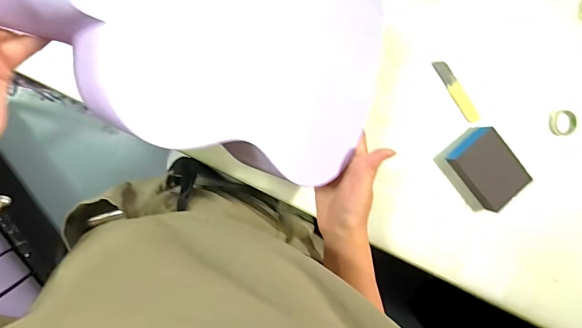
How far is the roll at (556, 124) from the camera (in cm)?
52.2
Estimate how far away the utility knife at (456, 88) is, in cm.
50.5
